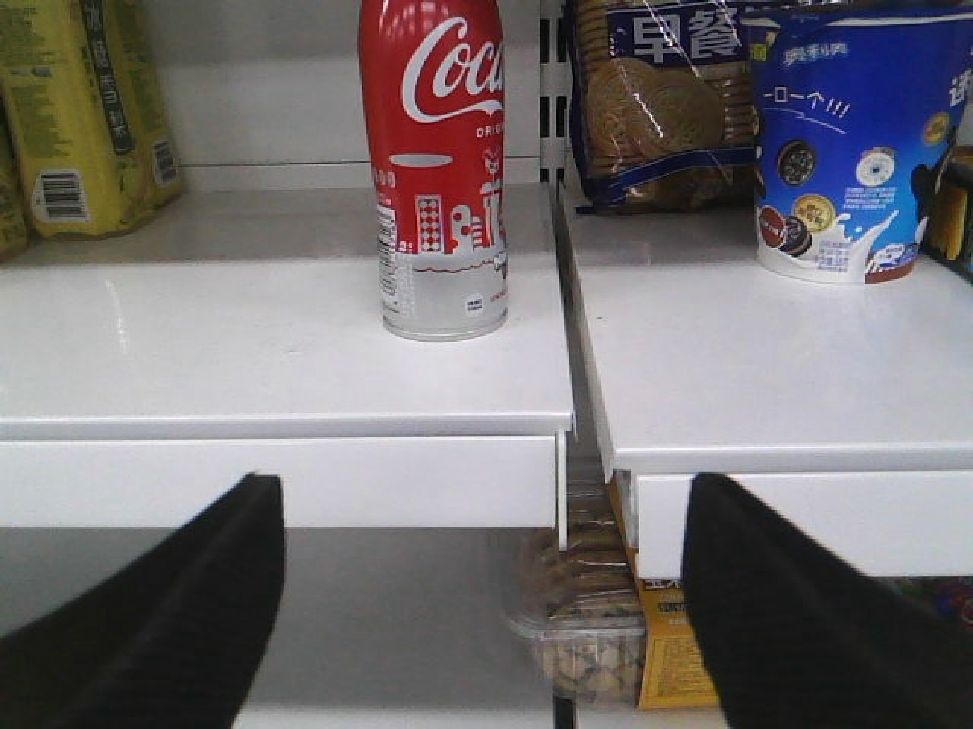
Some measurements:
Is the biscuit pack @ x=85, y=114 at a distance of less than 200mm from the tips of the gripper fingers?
nope
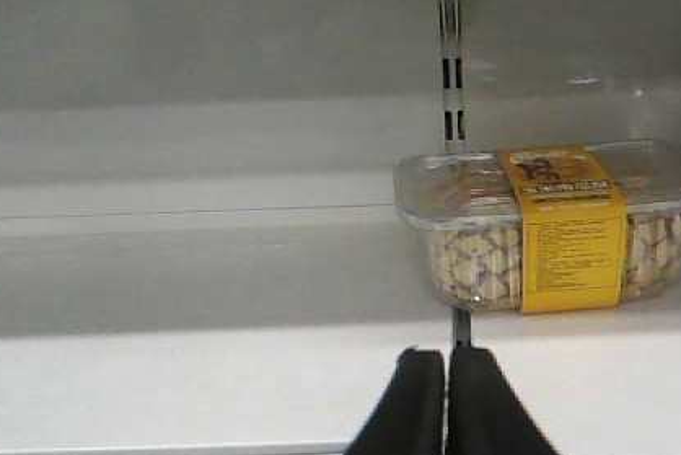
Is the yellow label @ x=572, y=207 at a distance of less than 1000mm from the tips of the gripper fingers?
yep
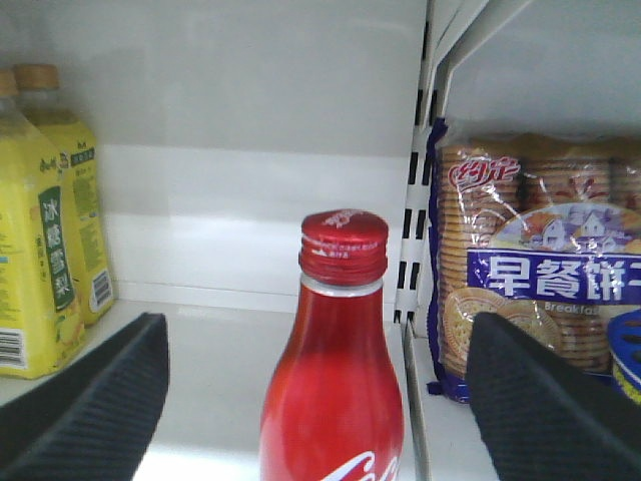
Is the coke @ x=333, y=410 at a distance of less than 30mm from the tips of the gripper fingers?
nope
